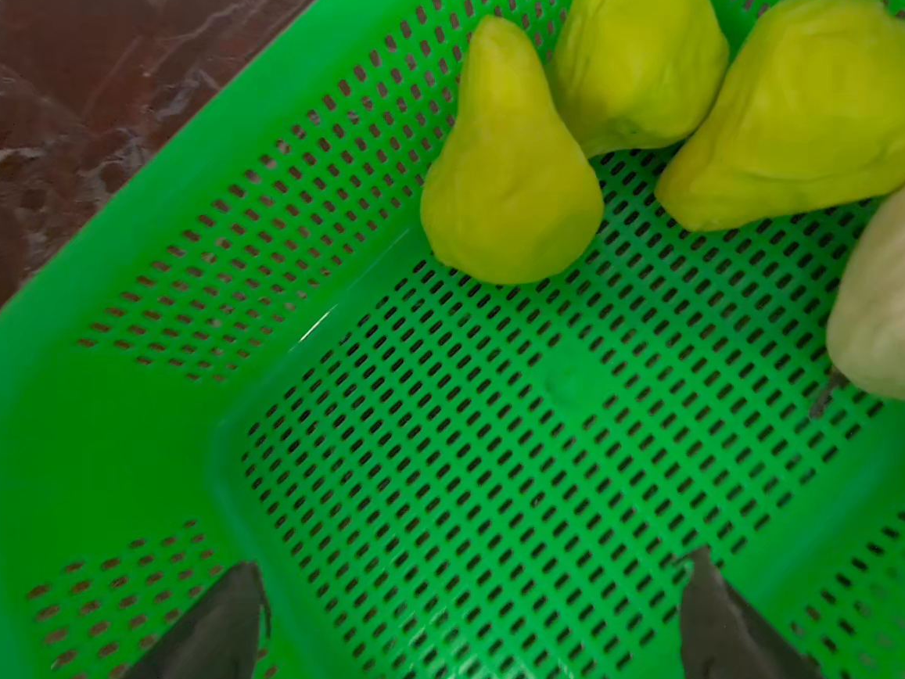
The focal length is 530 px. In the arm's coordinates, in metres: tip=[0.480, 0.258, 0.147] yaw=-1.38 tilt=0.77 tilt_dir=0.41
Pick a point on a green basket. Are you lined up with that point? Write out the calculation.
Green basket: pixel (57, 384)
Spot straight below the gripper: (533, 513)
Gap right in the picture: about -0.157 m
Gap up in the picture: about 0.043 m
Picture right, in the arm's axes = (cos(yaw), sin(yaw)) = (cos(-1.38), sin(-1.38)) = (0.190, -0.982)
Picture up, in the arm's axes = (-sin(yaw), cos(yaw)) = (0.982, 0.190)
Move = gap right * picture right + gap up * picture up = -0.157 * (0.190, -0.982) + 0.043 * (0.982, 0.190) = (0.012, 0.162) m
Goal = tip + move = (0.480, 0.258) + (0.012, 0.162) = (0.492, 0.420) m
Distance to move = sqrt(0.012^2 + 0.162^2) = 0.162 m
Lined up (within 0.02 m)? 0.162 >= 0.02, so no
